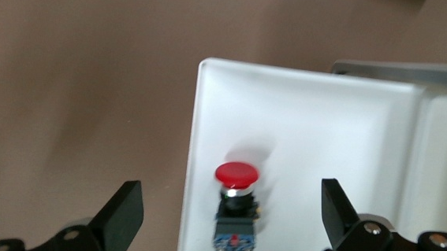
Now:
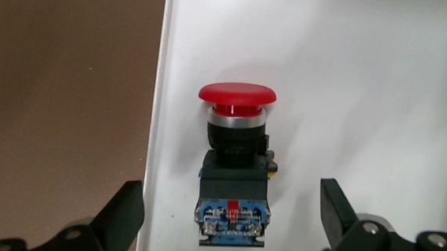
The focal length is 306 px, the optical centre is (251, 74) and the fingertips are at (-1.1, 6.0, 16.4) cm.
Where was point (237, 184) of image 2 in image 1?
[236, 226]
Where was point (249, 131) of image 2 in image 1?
[243, 197]
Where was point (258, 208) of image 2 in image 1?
[249, 239]
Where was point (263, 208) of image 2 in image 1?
[251, 239]
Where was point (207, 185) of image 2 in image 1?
[220, 226]
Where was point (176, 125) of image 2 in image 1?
[200, 187]
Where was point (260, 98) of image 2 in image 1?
[250, 179]
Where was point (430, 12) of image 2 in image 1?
[355, 116]
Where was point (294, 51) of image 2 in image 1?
[271, 143]
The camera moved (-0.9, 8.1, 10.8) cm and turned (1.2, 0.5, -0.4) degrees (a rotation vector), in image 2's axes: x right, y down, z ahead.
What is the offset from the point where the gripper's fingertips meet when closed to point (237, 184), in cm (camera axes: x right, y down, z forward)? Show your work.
In image 1: (236, 226)
Lens distortion: small
With the camera's turn undone = (236, 226) rotated by (-1.2, -0.5, 0.4) degrees = (232, 234)
Parallax in y = 234 - 184 = 50 px
Pixels from centre = 234 - 74 = 160 px
Depth = (focal length * move down - pixels from centre * move ahead) / parallax = (306 * 8.1 - 160 * 10.8) / 50 = (2478.6 - 1728) / 50 = 750.6 / 50 = 15.0 cm
Right of the camera = (x - centre x) * depth / focal length = (237 - 251) * 15.0 / 306 = -0.7 cm
Down from the camera = (y - centre y) * depth / focal length = (184 - 74) * 15.0 / 306 = 5.4 cm
From the fingertips = (right, down, depth) - fingertips = (-0.7, 5.4, 15.0) - (-1.1, 6.0, 16.4) = (0.4, -0.6, -1.4) cm
Is that point where the fingertips would close? yes
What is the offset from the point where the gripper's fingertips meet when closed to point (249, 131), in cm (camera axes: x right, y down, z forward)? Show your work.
In image 1: (243, 197)
Lens distortion: small
With the camera's turn undone = (243, 197) rotated by (-1.2, -0.5, 0.4) degrees = (239, 204)
Parallax in y = 204 - 131 = 73 px
Pixels from centre = 204 - 74 = 130 px
Depth = (focal length * move down - pixels from centre * move ahead) / parallax = (306 * 8.1 - 130 * 10.8) / 73 = (2478.6 - 1404) / 73 = 1074.6 / 73 = 14.7 cm
Right of the camera = (x - centre x) * depth / focal length = (249 - 251) * 14.7 / 306 = -0.1 cm
Down from the camera = (y - centre y) * depth / focal length = (131 - 74) * 14.7 / 306 = 2.7 cm
From the fingertips = (right, down, depth) - fingertips = (-0.1, 2.7, 14.7) - (-1.1, 6.0, 16.4) = (1.0, -3.3, -1.7) cm
Is that point where the fingertips would close? no
